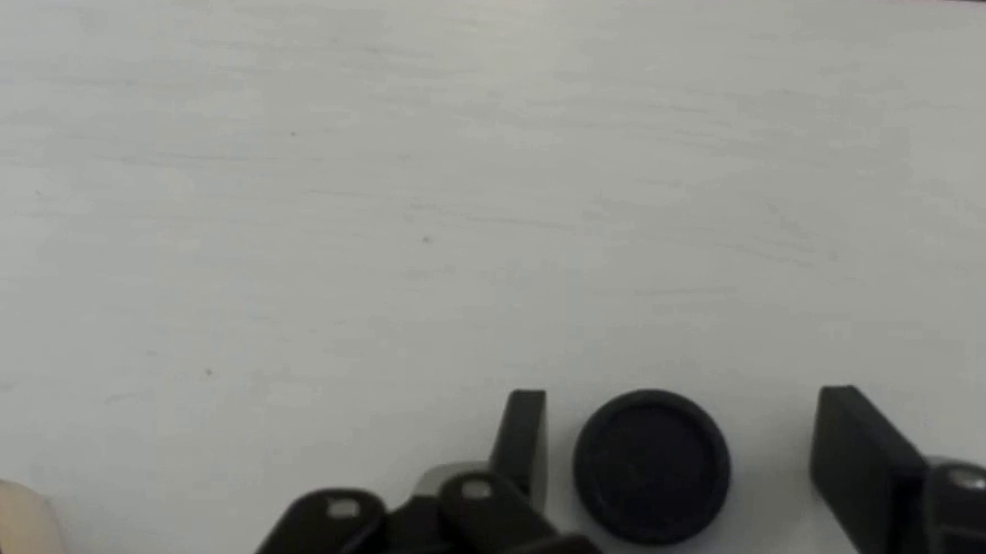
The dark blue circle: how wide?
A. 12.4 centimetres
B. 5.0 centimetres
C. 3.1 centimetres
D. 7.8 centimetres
C. 3.1 centimetres
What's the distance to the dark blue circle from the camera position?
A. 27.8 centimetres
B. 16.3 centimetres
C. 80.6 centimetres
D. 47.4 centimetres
B. 16.3 centimetres
